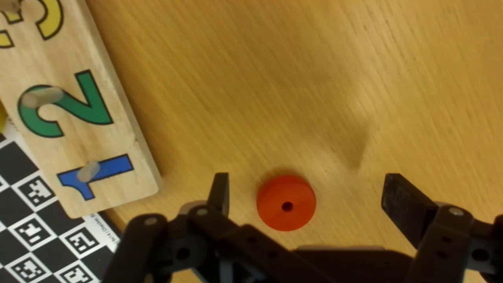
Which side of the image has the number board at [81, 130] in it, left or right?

Left.

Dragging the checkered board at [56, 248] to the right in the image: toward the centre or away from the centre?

Toward the centre.

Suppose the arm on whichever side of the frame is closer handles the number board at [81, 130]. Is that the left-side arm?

Yes.

